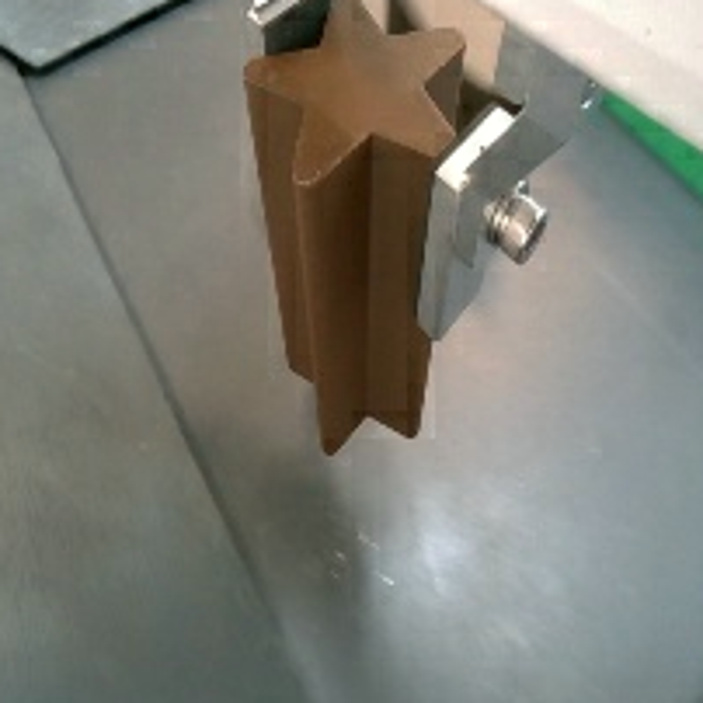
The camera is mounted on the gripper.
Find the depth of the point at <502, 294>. The point at <502, 294> is at a depth of 33.1cm.
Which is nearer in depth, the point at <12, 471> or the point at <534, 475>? Between the point at <534, 475> and the point at <12, 471>, the nearer to the camera turns out to be the point at <12, 471>.
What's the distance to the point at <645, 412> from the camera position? Measured from the camera, the point at <645, 412> is 29.8cm away.
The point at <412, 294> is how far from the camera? The scene depth at the point at <412, 294> is 13.7cm.
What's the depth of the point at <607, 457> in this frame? From where the picture was taken, the point at <607, 457> is about 28.8cm away.
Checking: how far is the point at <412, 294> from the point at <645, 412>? The distance separating the point at <412, 294> and the point at <645, 412> is roughly 22.0cm.
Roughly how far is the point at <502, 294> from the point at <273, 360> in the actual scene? Taking depth into account, the point at <502, 294> and the point at <273, 360> are 14.2cm apart.
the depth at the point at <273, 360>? The point at <273, 360> lies at roughly 31.4cm from the camera.
